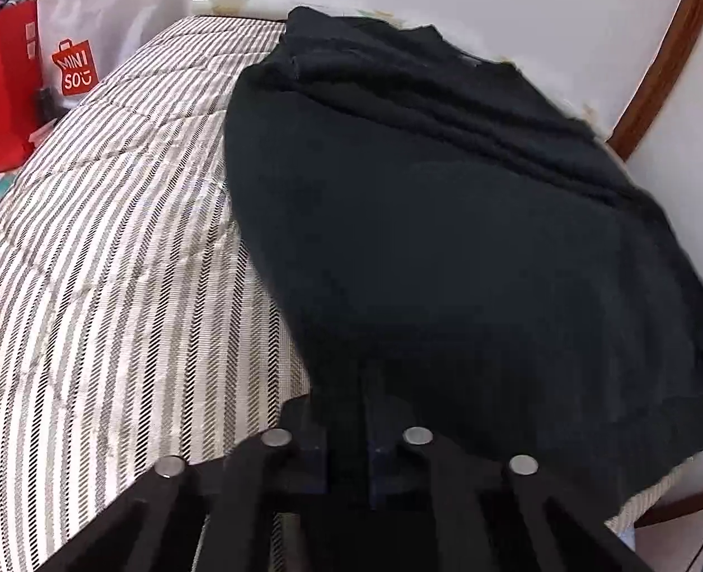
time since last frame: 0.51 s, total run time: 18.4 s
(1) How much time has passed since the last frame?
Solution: It has been 0.51 s since the last frame.
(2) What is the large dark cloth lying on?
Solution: The light-coloured bedding
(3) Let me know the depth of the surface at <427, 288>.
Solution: 15.8 centimeters.
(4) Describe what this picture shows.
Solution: A black gripper is in front of a bed with a large piece of dark fabric, and red and white bags can be seen at the upper left.
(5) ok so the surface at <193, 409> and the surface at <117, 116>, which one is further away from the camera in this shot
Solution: The surface at <117, 116>.
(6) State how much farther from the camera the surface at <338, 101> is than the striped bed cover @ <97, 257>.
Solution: 9.3 centimeters.
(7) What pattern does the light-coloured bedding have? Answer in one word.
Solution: Striped
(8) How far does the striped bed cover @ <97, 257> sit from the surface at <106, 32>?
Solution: 44.7 centimeters.
